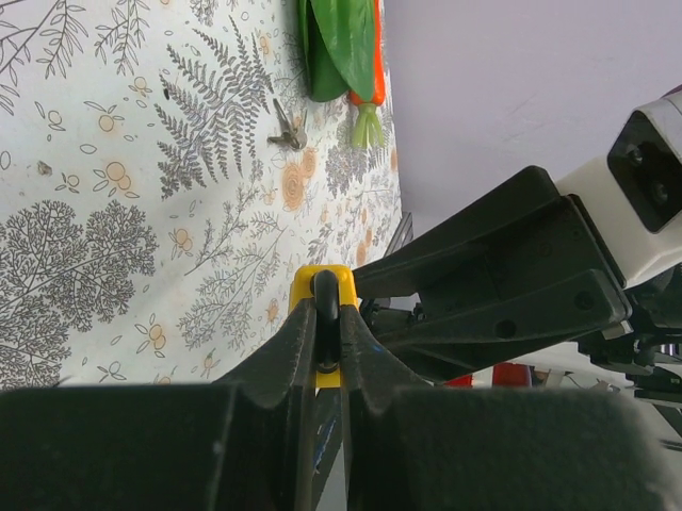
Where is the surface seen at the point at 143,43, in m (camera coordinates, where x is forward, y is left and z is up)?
(0.226, 0.104, 0.119)

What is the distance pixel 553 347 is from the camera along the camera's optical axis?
499 mm

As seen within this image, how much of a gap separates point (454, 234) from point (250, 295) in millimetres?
194

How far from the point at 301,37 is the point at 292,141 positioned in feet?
0.325

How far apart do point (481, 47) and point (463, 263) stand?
549 millimetres

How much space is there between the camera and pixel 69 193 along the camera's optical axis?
19.4 cm

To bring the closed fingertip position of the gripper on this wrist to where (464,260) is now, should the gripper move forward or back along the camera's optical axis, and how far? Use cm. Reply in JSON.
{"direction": "forward", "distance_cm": 5.8}

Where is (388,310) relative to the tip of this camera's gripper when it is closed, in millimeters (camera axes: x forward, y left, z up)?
(482, -85, -59)

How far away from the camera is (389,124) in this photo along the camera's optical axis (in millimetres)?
682

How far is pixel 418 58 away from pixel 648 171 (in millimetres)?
572

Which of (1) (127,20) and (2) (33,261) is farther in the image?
(1) (127,20)

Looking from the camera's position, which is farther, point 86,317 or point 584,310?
point 86,317

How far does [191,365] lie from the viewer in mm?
281

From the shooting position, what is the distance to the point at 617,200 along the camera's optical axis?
0.182 m

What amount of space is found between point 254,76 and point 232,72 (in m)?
0.028

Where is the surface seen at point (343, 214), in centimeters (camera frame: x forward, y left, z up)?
(51.9, -1.4, 5.6)

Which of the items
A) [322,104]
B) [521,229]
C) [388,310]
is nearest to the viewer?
[521,229]

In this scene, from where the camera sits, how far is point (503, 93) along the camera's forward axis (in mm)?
652

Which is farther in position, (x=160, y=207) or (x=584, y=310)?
(x=160, y=207)

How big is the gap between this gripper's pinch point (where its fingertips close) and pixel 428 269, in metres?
0.077

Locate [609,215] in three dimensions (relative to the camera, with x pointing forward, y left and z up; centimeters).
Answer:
(18.5, -12.3, 2.0)

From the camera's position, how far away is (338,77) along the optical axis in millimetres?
375

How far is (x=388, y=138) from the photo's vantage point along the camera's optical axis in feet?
2.235

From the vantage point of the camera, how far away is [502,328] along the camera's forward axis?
0.606 feet

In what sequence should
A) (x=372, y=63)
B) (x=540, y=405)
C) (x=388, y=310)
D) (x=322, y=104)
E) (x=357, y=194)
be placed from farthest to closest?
(x=388, y=310)
(x=357, y=194)
(x=322, y=104)
(x=372, y=63)
(x=540, y=405)

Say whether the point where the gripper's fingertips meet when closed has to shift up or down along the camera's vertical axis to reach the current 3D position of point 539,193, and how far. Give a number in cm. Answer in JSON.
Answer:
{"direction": "up", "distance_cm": 4.8}

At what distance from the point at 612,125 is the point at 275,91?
0.547 metres
